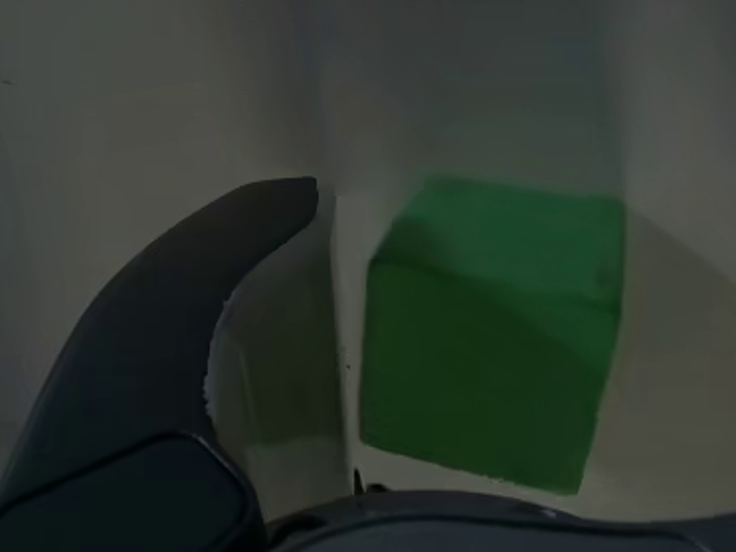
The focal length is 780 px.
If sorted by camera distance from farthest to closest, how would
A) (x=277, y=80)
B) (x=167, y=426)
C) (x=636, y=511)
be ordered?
(x=636, y=511) > (x=277, y=80) > (x=167, y=426)

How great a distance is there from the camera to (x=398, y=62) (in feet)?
0.493

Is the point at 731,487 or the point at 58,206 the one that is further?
the point at 58,206

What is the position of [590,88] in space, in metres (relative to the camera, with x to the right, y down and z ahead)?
(0.040, -0.034, 0.142)

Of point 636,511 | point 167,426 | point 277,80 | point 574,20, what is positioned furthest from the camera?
point 636,511

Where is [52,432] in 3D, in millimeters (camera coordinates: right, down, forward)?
(-31, 15, 73)

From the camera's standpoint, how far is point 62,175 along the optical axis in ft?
0.618

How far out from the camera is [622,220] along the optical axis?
14.8 centimetres

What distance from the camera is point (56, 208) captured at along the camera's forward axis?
0.194 metres

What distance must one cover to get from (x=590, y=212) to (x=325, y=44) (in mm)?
61

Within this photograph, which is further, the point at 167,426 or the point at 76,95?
the point at 76,95

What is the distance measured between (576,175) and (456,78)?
0.030m

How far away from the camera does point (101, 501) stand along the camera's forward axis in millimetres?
67

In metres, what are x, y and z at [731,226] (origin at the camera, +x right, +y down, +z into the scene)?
(0.067, -0.009, 0.146)

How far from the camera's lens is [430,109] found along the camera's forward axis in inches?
6.01

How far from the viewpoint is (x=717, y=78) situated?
0.135 meters

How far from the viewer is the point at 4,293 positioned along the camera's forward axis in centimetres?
21.5

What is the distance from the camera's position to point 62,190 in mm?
191

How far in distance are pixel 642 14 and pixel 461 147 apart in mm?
40

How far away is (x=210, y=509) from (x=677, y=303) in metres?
0.118

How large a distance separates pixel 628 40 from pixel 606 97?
0.035ft

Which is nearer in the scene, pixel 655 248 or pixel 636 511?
pixel 655 248
